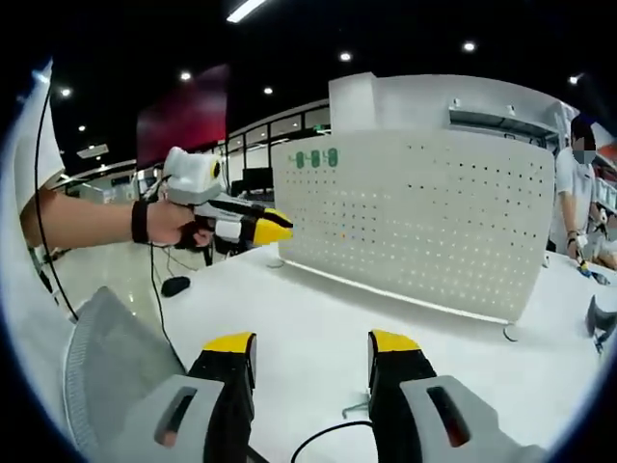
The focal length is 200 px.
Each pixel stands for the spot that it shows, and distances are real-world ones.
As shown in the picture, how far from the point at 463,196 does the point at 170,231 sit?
0.487m

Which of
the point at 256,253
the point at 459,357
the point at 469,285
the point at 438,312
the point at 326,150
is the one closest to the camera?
the point at 459,357

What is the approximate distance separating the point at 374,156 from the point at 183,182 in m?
0.356

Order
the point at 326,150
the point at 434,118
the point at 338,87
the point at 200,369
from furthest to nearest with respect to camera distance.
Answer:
the point at 338,87
the point at 434,118
the point at 326,150
the point at 200,369

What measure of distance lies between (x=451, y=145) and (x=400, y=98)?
109.21 inches

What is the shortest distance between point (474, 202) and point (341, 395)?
0.391 meters

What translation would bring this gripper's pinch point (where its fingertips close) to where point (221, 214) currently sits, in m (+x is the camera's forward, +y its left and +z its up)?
(0.112, 0.126, 0.085)

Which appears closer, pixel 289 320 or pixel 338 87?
pixel 289 320

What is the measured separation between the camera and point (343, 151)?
429 millimetres

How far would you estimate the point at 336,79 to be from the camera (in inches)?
93.08

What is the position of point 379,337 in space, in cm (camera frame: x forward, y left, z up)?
(9.1, -3.4, -5.0)

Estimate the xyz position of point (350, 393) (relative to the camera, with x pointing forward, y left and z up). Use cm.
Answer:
(22.3, -5.4, -21.9)

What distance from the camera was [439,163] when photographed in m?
0.309

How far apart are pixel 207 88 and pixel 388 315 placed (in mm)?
946

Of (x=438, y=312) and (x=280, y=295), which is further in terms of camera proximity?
(x=280, y=295)

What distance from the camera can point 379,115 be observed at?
233.5 cm

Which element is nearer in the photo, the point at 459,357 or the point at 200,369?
the point at 200,369

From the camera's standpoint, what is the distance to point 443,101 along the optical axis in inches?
71.33

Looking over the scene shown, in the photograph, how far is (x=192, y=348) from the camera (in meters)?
0.292

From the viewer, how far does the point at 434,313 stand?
1.208 feet

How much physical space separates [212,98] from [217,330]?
76.3 cm

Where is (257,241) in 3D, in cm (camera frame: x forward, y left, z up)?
(25.5, 6.9, -0.4)

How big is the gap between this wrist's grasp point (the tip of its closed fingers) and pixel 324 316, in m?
0.294

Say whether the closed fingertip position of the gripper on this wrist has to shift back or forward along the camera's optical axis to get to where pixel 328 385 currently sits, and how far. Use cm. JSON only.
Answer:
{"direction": "forward", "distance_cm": 11.3}

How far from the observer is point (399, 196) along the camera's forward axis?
0.380 m

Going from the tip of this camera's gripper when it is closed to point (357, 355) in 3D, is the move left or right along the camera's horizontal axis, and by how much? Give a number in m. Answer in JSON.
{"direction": "right", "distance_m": 0.064}

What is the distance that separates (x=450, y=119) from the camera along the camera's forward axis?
4.814ft
